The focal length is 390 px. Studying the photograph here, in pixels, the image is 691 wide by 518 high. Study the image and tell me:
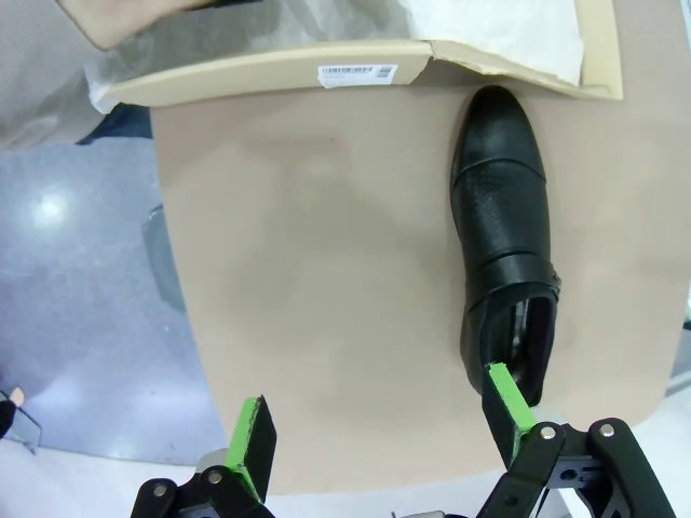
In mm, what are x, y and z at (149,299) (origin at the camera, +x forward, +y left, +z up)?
(1250, 722, -68)

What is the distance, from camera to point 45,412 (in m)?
1.429

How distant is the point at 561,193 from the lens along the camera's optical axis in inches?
13.07

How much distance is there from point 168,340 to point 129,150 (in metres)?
0.682

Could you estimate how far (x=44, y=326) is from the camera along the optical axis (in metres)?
1.284

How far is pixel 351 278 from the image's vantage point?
1.158 ft

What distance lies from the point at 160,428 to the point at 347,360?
1.446 meters

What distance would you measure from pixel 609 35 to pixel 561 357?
0.343m

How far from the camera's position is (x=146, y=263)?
3.969 ft

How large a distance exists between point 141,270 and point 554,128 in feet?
4.247

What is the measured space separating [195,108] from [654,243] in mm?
492

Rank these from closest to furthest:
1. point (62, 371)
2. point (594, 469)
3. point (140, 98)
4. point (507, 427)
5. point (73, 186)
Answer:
point (594, 469) < point (507, 427) < point (140, 98) < point (73, 186) < point (62, 371)

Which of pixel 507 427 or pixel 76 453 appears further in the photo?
pixel 76 453

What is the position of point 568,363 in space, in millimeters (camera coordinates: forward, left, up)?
(394, -245, -95)

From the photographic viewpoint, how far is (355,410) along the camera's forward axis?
0.401 meters

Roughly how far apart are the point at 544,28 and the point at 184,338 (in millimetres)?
1364

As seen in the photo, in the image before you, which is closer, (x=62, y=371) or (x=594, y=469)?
(x=594, y=469)

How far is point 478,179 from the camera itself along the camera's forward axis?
28.8 centimetres

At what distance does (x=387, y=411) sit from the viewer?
0.403 metres

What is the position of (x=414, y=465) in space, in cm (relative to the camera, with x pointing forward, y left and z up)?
(43.2, -7.3, -22.4)

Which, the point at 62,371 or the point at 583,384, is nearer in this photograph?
the point at 583,384

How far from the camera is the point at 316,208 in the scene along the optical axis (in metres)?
0.331

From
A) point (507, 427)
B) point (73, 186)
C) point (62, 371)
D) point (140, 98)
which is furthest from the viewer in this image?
point (62, 371)
